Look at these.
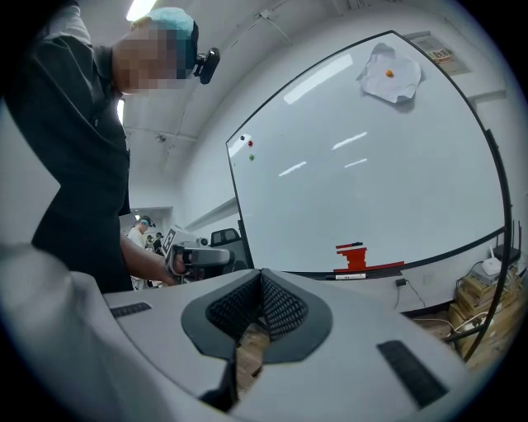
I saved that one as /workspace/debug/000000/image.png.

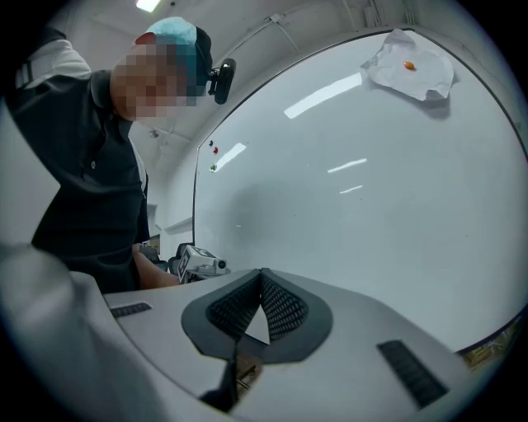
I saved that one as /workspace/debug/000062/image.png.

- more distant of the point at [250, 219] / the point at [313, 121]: the point at [250, 219]
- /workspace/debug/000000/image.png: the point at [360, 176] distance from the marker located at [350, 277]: 35.3 cm
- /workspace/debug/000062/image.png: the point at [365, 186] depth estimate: 18.0 cm
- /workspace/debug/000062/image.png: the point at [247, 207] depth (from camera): 34.7 cm
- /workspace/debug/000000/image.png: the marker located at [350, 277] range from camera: 36.4 cm
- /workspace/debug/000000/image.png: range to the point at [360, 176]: 34.4 cm
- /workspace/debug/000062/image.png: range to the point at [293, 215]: 26.2 cm
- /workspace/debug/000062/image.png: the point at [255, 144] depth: 35.1 cm
